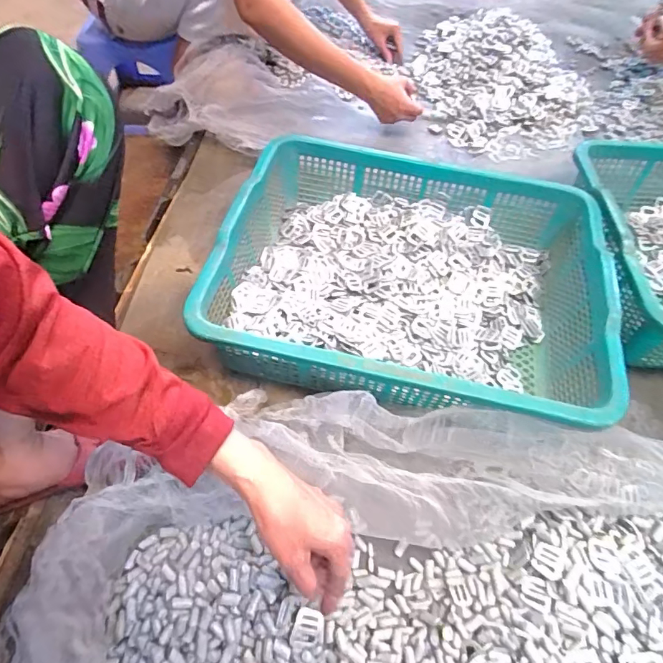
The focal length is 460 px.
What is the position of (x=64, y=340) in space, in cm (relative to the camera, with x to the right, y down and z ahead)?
(-17.6, 0.6, 30.4)

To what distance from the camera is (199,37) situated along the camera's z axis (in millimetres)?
903

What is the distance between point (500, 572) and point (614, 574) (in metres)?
0.103

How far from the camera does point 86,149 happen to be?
0.348 meters

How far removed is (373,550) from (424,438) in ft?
0.445

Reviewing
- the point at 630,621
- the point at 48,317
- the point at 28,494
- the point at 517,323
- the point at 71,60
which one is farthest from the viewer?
the point at 517,323

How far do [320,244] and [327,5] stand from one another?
2.818 feet

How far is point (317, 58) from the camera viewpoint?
31.65 inches

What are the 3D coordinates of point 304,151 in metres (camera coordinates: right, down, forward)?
(-0.041, -0.271, 0.696)

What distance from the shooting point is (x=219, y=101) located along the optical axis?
903mm

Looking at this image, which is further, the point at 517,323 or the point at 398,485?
the point at 517,323

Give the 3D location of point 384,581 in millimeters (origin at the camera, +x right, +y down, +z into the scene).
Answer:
(54, 253, 468)

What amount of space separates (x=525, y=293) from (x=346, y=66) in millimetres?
503

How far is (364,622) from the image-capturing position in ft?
1.442

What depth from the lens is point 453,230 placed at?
69.9cm

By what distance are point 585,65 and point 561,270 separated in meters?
0.899

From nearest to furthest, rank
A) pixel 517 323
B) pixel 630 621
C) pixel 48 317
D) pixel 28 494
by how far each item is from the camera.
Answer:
1. pixel 48 317
2. pixel 630 621
3. pixel 28 494
4. pixel 517 323

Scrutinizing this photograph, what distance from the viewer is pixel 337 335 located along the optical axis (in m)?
0.558

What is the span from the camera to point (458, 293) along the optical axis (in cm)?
64.4

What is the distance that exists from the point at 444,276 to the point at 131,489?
0.467 metres

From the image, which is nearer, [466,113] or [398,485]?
[398,485]

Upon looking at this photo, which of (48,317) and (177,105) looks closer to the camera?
(48,317)

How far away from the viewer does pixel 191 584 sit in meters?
0.425
